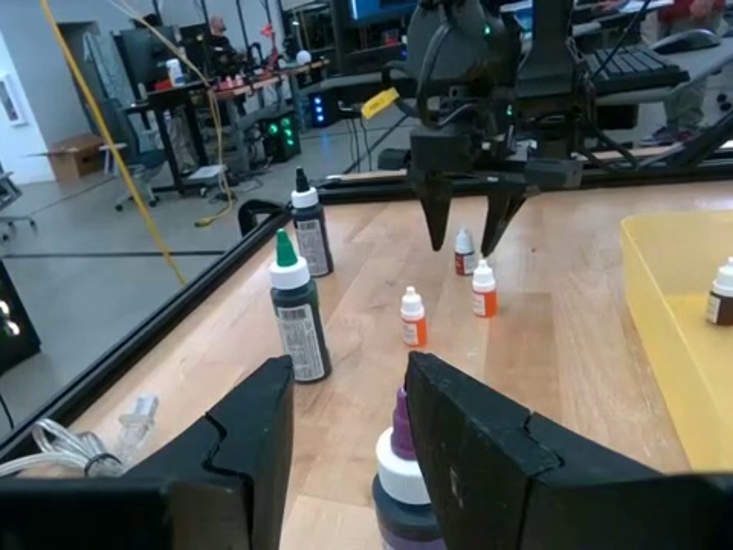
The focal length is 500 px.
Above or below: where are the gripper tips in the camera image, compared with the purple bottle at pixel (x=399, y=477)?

above

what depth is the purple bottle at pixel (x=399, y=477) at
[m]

0.210 m

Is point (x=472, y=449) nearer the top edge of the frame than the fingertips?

no

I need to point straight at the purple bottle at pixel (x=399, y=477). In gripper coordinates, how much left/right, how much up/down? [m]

0.032 m to the right and 0.096 m down

